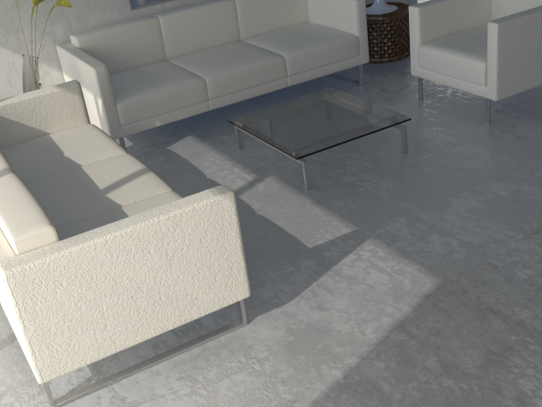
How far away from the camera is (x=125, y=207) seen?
3091 millimetres

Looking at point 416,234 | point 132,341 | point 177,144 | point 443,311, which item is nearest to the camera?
point 132,341

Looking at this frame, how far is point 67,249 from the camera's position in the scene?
2372 mm

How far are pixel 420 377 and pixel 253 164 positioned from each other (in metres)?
2.02

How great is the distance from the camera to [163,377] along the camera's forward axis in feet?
8.80

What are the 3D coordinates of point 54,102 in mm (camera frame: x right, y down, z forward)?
(-1143, -531, 4001)

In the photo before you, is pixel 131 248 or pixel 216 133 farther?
pixel 216 133

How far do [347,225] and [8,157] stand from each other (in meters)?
1.71

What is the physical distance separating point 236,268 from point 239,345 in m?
0.30

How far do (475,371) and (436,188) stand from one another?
1.38 m

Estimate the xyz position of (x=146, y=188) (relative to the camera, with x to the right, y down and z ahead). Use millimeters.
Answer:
(-534, -66, 3245)

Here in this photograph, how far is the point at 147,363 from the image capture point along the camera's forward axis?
2.74m

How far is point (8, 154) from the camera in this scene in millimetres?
3813

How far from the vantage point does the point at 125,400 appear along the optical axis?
260 centimetres

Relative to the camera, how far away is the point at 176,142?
4729 millimetres

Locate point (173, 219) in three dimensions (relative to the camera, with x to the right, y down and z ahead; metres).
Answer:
(-0.32, 0.05, 2.52)

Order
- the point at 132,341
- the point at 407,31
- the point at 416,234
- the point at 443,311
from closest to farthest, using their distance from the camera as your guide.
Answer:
the point at 132,341
the point at 443,311
the point at 416,234
the point at 407,31

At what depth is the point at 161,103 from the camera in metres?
4.51

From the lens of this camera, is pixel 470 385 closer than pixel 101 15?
Yes

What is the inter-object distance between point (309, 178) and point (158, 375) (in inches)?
59.7

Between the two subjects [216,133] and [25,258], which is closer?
[25,258]

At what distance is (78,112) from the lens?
409cm

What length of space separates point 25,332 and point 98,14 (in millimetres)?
3106
